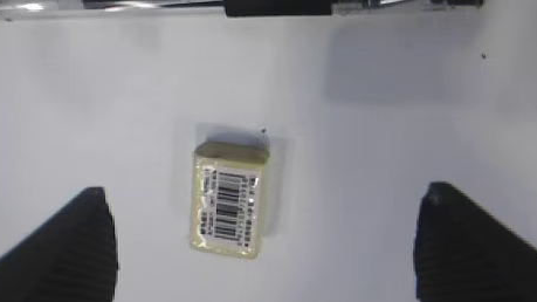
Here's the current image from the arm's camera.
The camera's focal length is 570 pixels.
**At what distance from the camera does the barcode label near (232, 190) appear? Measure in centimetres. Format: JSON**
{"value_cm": 17.1}

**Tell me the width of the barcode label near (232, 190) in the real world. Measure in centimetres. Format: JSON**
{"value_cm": 1.6}

